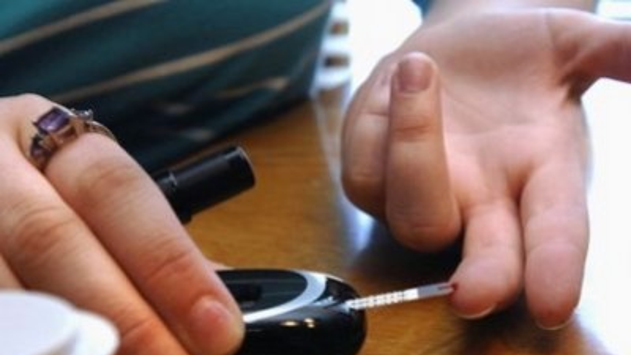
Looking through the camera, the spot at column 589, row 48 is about 56.4 cm away.
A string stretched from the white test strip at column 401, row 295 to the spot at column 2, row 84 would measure 16.7 cm.
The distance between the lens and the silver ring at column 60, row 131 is 46.3 cm.
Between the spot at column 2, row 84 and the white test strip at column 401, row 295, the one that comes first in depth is the white test strip at column 401, row 295.
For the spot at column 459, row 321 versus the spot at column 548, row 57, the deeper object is the spot at column 548, row 57.
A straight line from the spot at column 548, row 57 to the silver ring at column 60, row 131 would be 18.4 cm long.
